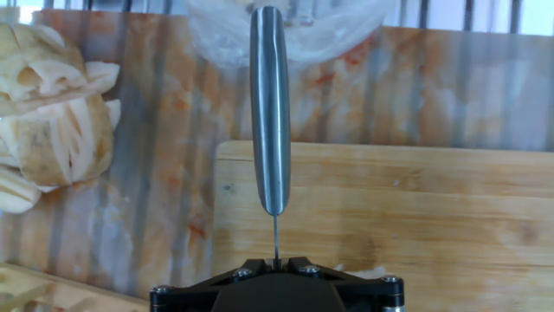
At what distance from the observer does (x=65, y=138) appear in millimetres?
329

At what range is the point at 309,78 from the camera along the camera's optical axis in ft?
1.20

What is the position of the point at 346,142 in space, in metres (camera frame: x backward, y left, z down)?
(-0.360, -0.061, -0.017)

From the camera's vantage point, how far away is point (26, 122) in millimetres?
304

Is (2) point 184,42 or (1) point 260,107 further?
(2) point 184,42

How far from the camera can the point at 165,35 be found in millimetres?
378

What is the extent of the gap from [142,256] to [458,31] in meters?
0.36

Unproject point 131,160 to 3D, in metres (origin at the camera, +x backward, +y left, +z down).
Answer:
(-0.377, 0.144, -0.001)

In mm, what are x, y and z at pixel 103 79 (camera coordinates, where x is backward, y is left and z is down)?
(-365, 165, -76)

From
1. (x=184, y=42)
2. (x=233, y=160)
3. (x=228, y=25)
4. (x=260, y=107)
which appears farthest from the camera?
(x=184, y=42)

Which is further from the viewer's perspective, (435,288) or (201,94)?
(201,94)

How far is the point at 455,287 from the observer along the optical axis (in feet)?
1.09

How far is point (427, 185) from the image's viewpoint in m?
0.34

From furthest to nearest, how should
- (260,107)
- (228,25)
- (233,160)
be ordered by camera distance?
(233,160) > (228,25) > (260,107)

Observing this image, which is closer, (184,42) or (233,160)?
(233,160)

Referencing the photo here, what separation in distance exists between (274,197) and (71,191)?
29.3cm

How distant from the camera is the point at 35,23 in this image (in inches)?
15.31

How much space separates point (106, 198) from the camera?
14.84 inches

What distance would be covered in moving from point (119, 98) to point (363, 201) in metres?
0.25

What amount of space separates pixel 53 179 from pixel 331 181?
0.781 feet

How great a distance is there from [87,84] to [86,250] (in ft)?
0.51

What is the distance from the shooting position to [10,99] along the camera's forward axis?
34.4cm

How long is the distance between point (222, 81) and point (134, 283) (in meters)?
0.21
